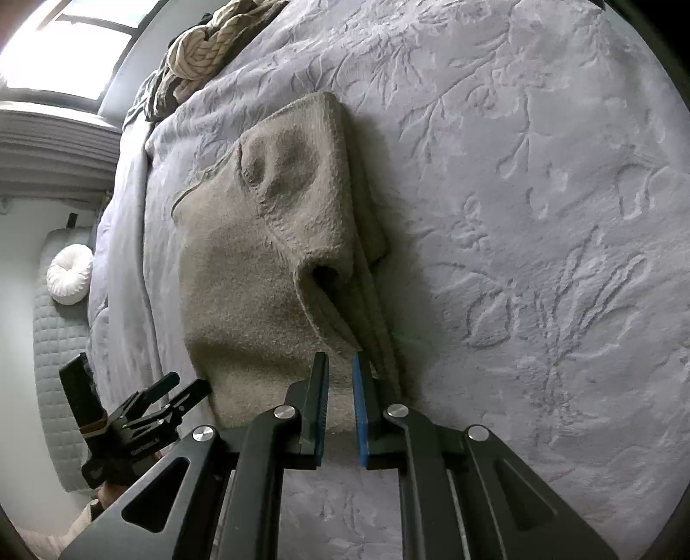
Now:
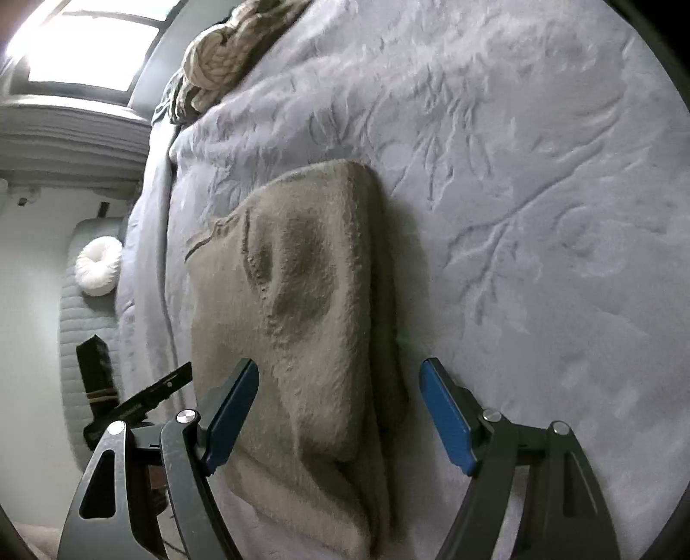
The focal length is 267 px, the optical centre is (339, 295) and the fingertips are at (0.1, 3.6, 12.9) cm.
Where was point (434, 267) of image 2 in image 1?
[391, 141]
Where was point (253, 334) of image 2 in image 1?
[247, 223]
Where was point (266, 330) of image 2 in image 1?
[259, 213]
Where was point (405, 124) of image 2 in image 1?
[363, 69]
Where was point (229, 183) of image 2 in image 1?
[215, 143]
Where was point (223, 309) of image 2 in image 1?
[216, 222]
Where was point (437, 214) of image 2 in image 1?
[389, 111]
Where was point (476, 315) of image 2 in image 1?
[426, 157]
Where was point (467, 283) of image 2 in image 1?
[416, 141]
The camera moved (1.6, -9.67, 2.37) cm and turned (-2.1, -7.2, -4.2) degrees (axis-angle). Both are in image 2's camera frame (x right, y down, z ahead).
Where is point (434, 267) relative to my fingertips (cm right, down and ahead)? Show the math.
Match in image 1: (391, 141)
Lens distortion: too large to triangulate
Depth by eye ≈ 12.6 cm
Right of the camera ≈ 4.7 cm
Down from the camera ≈ -1.4 cm
From the fingertips = (right, down, depth) - fingertips = (4.7, -1.4, 12.6) - (0.1, 3.6, 12.9) = (4.6, -5.0, -0.3) cm
Between the fingers? no
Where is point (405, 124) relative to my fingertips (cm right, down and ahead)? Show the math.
Match in image 1: (363, 69)
Lens distortion: too large to triangulate
Depth by eye ≈ 13.2 cm
Right of the camera ≈ 3.9 cm
Down from the camera ≈ -10.3 cm
From the fingertips = (right, down, depth) - fingertips = (3.9, -10.3, 13.2) - (0.1, 3.6, 12.9) = (3.8, -13.9, 0.3) cm
Between the fingers? no
